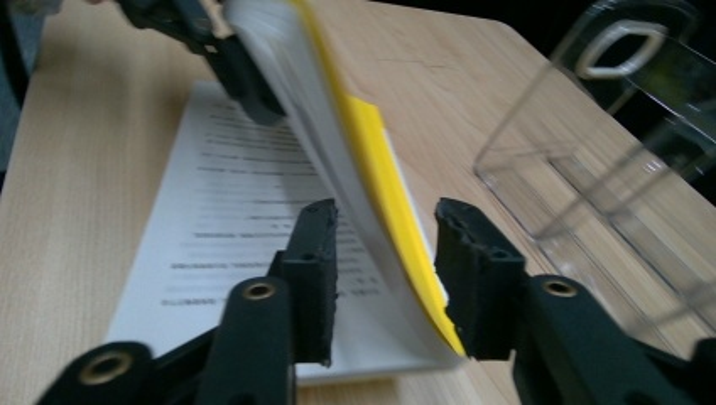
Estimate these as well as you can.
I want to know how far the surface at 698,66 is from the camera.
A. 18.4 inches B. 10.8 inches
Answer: B. 10.8 inches
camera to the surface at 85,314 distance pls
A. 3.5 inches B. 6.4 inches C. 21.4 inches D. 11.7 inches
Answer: B. 6.4 inches
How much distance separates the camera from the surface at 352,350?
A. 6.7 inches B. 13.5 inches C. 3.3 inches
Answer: A. 6.7 inches
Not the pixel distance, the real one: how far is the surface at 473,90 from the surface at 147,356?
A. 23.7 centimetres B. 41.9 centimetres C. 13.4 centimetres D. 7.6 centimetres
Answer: B. 41.9 centimetres
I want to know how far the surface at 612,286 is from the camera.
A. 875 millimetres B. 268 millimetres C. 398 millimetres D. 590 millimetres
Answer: B. 268 millimetres
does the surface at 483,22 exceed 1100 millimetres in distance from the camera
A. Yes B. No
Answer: B. No
